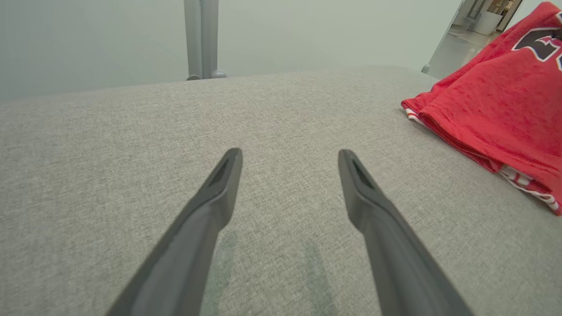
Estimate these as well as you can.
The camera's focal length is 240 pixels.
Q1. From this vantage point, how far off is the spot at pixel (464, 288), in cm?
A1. The spot at pixel (464, 288) sits about 14.0 cm away.

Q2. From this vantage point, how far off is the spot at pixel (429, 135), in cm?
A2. The spot at pixel (429, 135) sits about 26.6 cm away.

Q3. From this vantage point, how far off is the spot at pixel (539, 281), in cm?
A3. The spot at pixel (539, 281) sits about 15.4 cm away.

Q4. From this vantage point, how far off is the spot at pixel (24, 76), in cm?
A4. The spot at pixel (24, 76) sits about 39.8 cm away.

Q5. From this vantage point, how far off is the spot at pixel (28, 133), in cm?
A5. The spot at pixel (28, 133) sits about 16.8 cm away.

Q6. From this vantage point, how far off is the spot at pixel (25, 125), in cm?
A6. The spot at pixel (25, 125) sits about 17.5 cm away.

